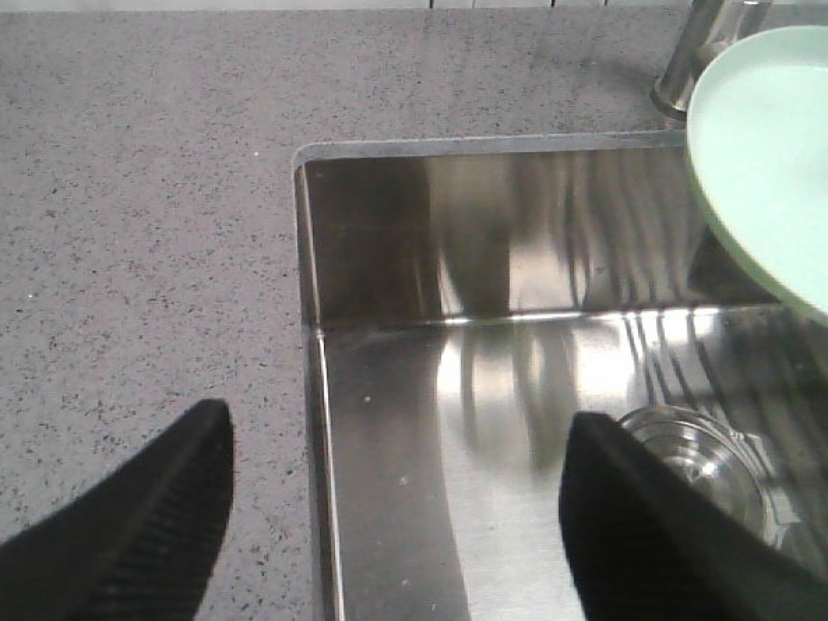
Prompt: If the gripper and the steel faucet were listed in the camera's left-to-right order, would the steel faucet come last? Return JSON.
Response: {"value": "yes"}

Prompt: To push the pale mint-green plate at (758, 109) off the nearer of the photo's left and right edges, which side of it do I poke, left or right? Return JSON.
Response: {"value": "left"}

